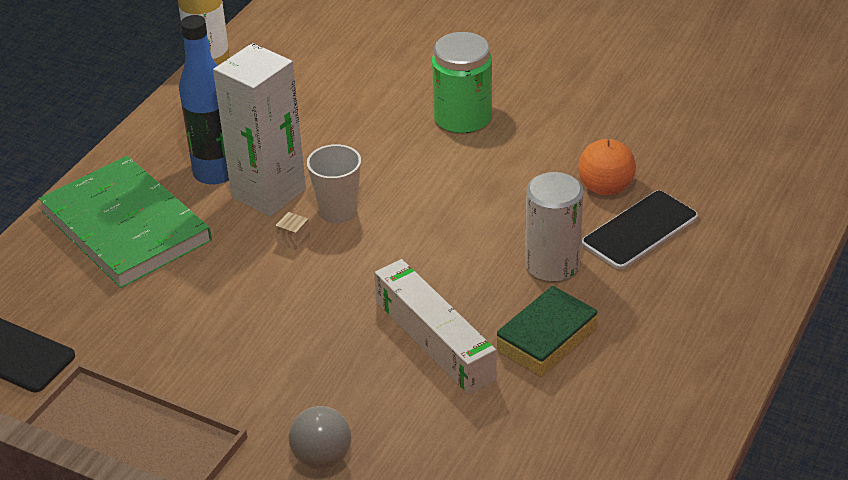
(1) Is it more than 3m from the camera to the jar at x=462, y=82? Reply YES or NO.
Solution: NO
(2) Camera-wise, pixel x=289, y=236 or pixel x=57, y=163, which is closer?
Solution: Pixel x=289, y=236
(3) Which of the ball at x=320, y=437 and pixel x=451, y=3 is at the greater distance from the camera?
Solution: Pixel x=451, y=3
